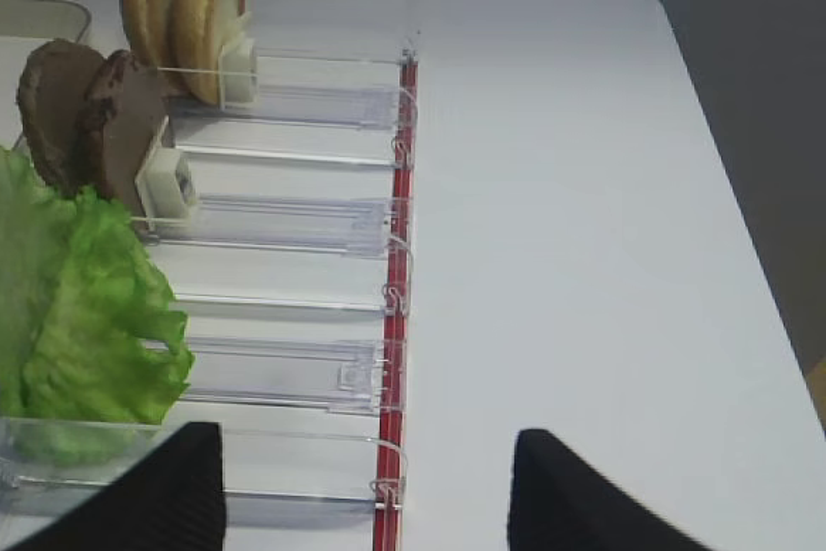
The red strip at <387, 531>: still ahead of the fingertips after they advance 7 in in the direction they face? (Y/N)
=> N
Move the jaws to point at the red strip at <387, 531>: how far each way in inches? Round it. Use a full sentence.
=> Lining the jaws up with the red strip at <387, 531> requires a translation of 0 in right and 5 in down.
